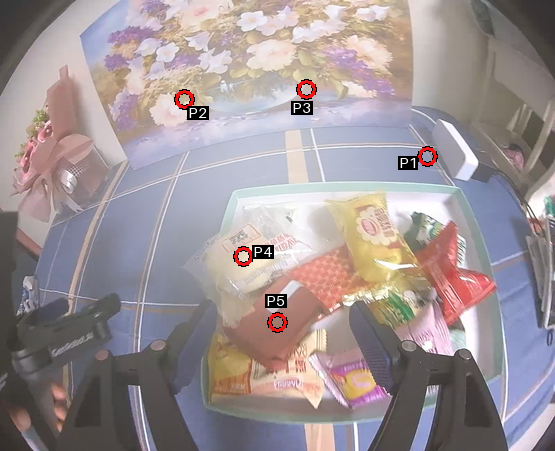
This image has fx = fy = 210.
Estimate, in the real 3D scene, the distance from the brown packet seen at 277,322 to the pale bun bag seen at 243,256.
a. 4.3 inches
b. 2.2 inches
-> b
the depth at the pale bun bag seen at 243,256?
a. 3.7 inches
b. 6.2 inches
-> b
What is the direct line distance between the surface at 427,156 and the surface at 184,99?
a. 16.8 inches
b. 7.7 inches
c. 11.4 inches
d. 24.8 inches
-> a
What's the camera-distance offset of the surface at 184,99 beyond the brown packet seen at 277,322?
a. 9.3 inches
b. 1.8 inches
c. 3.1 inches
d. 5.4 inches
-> d
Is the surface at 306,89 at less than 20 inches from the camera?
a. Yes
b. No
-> a
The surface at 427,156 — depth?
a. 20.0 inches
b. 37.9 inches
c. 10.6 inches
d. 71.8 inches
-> c
